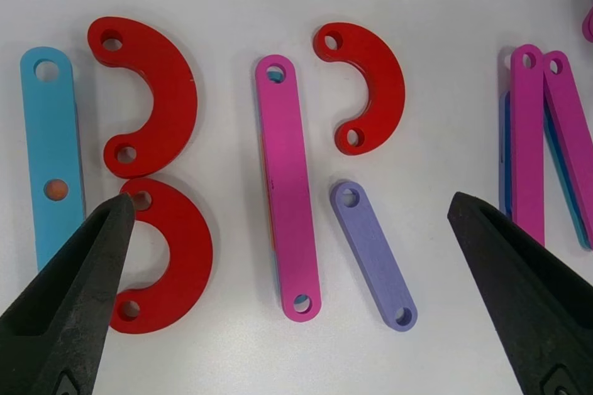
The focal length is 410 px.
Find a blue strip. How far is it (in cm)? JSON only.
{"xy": [50, 115], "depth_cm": 17.1}
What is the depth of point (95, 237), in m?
0.10
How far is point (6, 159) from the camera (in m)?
0.18
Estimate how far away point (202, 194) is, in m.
0.20
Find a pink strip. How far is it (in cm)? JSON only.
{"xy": [280, 105], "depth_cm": 20.0}
